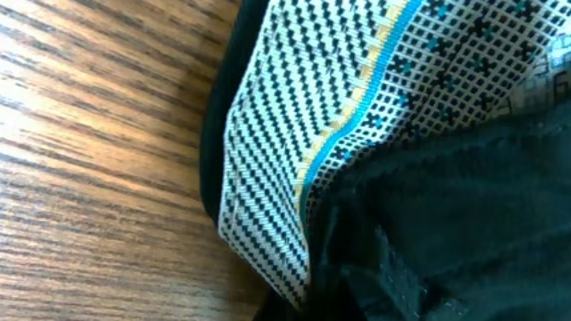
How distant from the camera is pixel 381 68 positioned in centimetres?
7.3

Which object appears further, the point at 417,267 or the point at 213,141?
the point at 417,267

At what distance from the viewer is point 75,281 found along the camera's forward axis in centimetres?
8.2

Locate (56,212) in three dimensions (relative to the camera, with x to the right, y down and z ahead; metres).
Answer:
(-0.037, 0.008, 0.073)

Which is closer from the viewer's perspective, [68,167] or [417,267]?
[68,167]

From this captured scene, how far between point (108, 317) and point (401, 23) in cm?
7.8

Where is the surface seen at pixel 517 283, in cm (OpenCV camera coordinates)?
(5.9, 3.1, 10.7)

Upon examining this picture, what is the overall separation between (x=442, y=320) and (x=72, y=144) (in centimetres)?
9.3

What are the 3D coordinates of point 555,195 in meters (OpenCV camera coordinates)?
(0.061, 0.008, 0.093)

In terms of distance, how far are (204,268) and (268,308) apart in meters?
0.018

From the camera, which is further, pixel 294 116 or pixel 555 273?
pixel 555 273

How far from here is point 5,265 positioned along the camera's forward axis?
0.249ft

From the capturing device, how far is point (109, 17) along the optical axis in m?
0.060

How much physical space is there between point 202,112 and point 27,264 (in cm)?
4.0

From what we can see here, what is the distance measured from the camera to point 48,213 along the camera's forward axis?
0.239 ft

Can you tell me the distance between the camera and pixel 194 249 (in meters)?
0.086

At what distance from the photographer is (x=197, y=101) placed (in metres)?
0.070

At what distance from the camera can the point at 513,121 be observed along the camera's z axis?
82mm

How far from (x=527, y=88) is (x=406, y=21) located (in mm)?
29

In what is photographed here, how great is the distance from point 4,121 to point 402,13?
0.062m

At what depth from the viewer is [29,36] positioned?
0.192 feet
